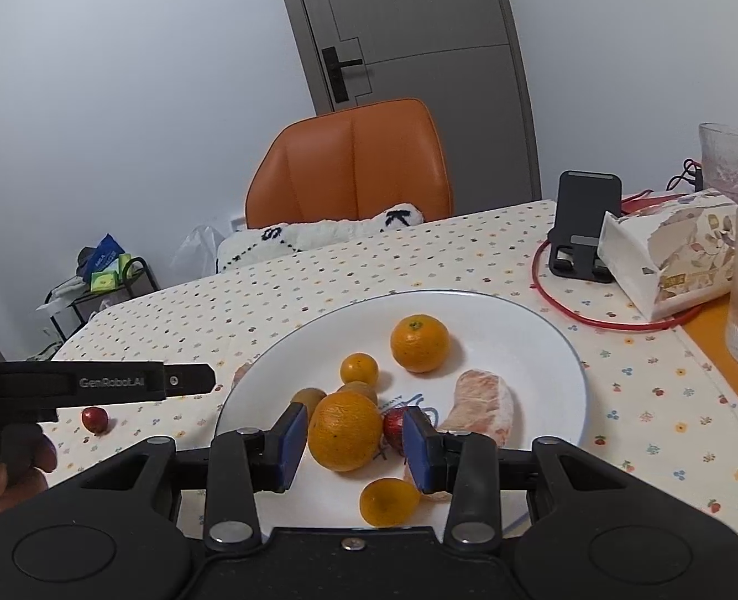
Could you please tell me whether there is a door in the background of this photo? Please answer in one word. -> Yes
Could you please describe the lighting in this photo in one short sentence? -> The scene is lit by soft, fairly even indoor light without harsh shadows.
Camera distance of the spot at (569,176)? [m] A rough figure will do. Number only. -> 0.37
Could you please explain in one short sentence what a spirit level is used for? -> A spirit level is used to check whether a surface is perfectly horizontal or vertical.
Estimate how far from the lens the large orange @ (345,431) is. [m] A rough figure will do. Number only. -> 0.20
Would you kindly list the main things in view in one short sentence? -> There is a white dish of fruit on a patterned tablecloth, a black stand, a red cable, a floral box, a chair, a door and a black gripper.
